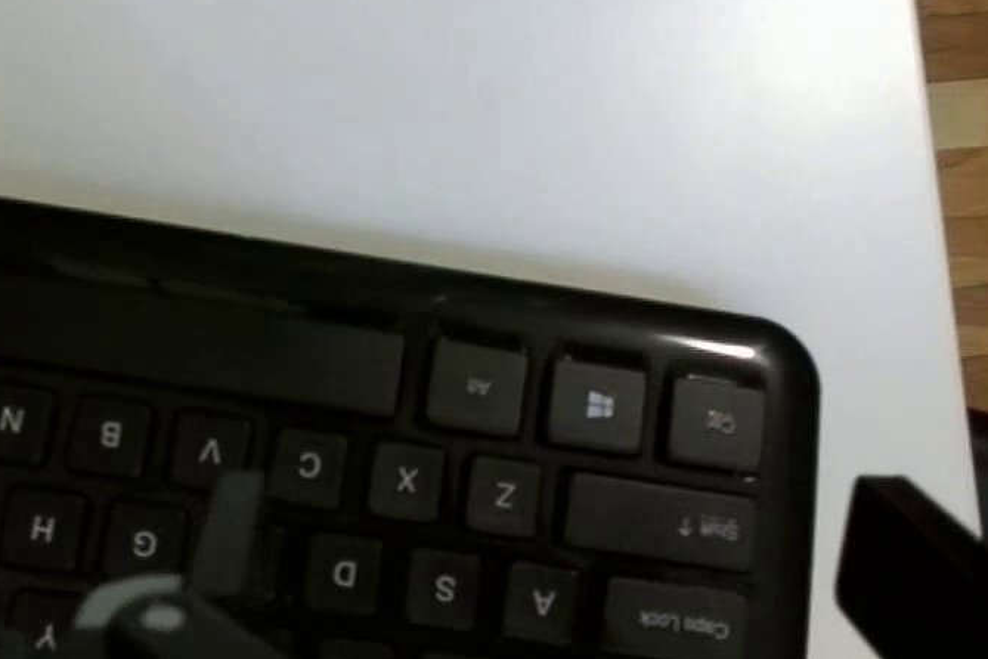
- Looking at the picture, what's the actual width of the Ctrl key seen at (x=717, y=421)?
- Approximately 1.9 cm
